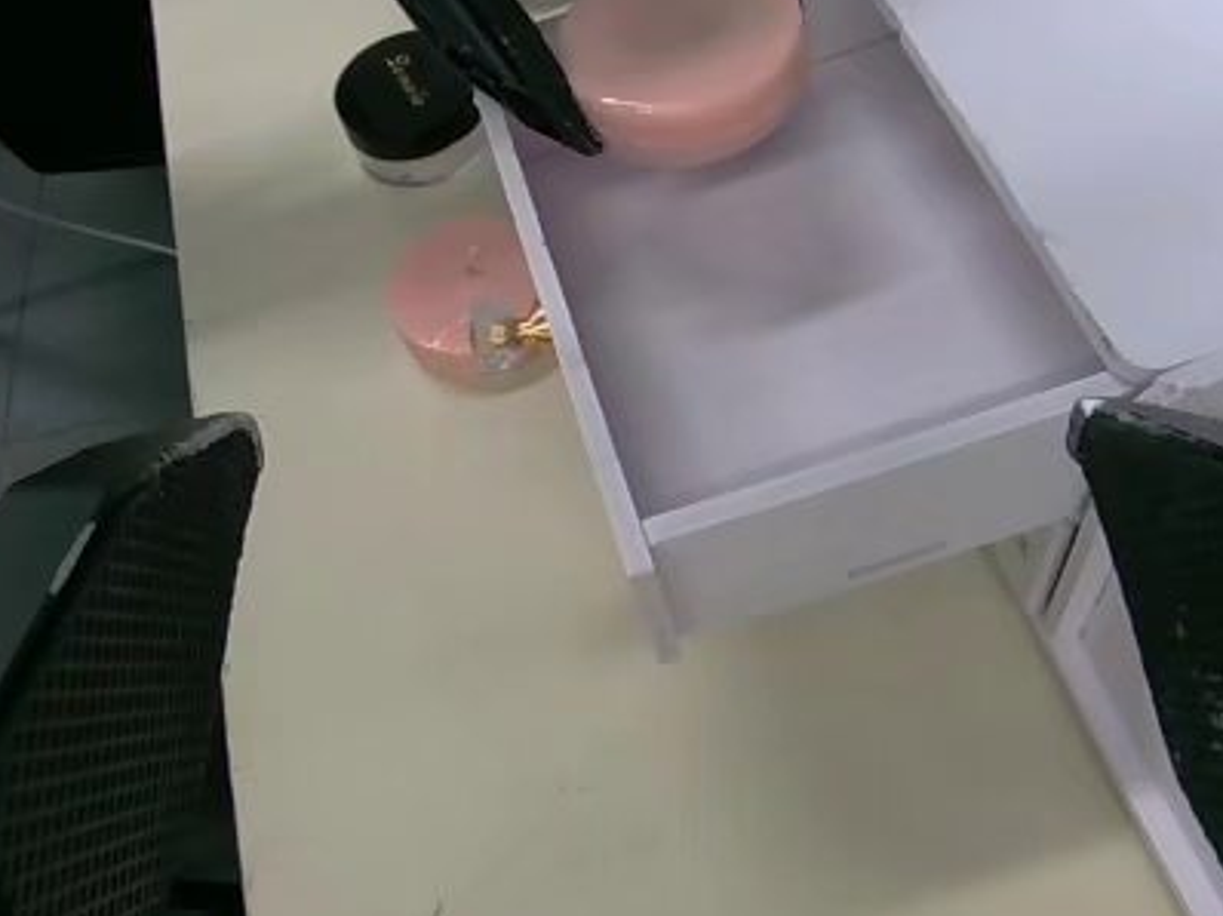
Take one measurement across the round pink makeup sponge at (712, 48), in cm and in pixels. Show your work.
Actual span ≈ 4.9 cm
Edges: (579, 98), (801, 15)
Span in the image = √((801 − 579)² + (98 − 15)²) = 237 px
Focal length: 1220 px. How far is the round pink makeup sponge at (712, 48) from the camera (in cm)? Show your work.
Depth = focal length × actual span ÷ span in the image = 1220 × 4.9 ÷ 237 = 25.2 cm
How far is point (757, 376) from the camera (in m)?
0.269
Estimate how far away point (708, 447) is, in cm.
26.1
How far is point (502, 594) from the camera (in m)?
0.332
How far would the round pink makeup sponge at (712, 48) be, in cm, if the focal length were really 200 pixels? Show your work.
Depth = focal length × actual span ÷ span in the image = 200 × 4.9 ÷ 237 = 4.1 cm
